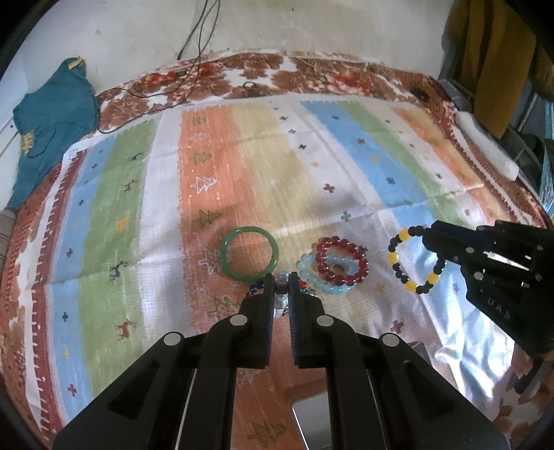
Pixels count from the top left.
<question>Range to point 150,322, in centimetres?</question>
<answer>Approximately 19.9 centimetres.</answer>
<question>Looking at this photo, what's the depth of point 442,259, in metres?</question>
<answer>Roughly 0.136 metres.</answer>
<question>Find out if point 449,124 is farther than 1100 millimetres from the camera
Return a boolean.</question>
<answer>False</answer>
